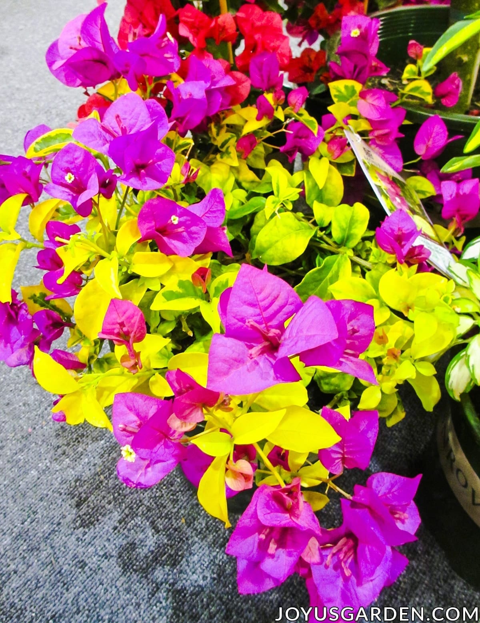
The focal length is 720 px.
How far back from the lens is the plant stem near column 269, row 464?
approx. 16.6 inches

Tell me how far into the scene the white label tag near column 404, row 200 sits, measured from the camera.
approx. 22.4 inches

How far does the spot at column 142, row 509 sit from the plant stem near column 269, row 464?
approx. 12.0 inches

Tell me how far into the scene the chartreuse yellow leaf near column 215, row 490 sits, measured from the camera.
approx. 16.6 inches

